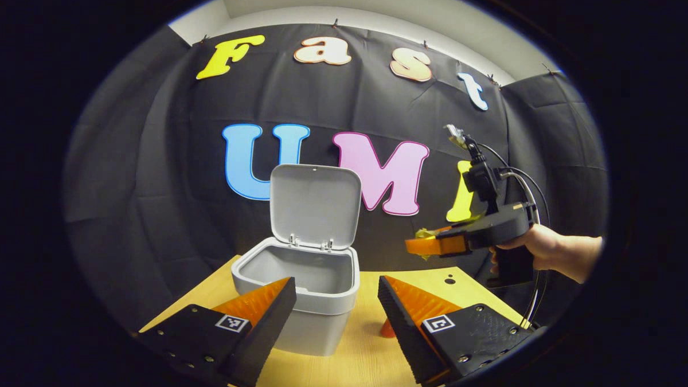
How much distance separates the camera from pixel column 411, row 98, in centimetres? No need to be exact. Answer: About 60 centimetres.
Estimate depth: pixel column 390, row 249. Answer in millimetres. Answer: About 708 millimetres.
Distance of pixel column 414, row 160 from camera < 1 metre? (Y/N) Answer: Y.
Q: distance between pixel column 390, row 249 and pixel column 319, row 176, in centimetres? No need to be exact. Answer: About 51 centimetres.
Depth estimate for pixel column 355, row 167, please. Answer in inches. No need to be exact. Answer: About 25 inches.
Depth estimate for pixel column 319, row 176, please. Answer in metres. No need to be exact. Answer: About 0.37 metres.
